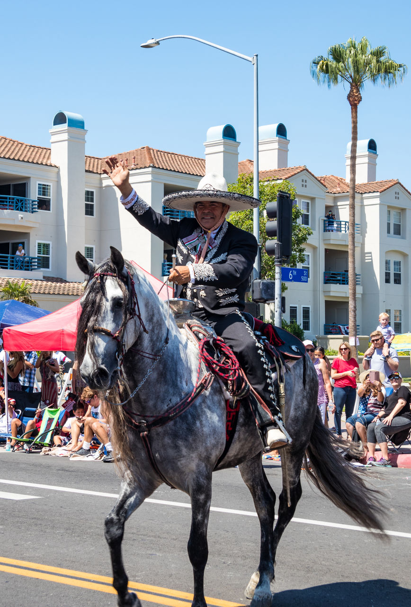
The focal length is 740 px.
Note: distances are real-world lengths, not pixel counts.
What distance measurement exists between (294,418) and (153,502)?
3.43 metres

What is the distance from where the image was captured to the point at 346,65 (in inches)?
1442

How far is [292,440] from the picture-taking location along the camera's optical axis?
5980 millimetres

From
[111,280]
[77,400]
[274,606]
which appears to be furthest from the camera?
[77,400]

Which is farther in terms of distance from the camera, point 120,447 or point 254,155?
point 254,155

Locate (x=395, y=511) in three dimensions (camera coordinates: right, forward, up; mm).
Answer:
(2197, 8508, -2399)

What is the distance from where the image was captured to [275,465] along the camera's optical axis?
1276cm

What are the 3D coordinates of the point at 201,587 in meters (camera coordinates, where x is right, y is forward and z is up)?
(-0.03, 4.38, -1.69)

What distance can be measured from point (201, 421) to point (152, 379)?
1.36 ft

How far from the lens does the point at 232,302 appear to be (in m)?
5.34

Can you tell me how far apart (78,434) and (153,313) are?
9.75m

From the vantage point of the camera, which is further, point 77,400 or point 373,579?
point 77,400

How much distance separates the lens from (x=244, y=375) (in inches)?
200

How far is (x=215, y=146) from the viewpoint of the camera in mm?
44188

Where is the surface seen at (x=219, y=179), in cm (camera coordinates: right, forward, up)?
(11, 561, 94)

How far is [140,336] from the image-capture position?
449 cm

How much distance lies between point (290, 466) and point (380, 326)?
9.88m

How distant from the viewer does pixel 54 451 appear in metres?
13.8

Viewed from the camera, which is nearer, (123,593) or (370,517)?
(123,593)

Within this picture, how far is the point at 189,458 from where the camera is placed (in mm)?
4527

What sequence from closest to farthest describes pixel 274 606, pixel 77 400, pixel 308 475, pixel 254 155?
pixel 274 606
pixel 308 475
pixel 77 400
pixel 254 155

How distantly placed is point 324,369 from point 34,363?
9.10 meters

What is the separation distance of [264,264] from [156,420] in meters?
34.0
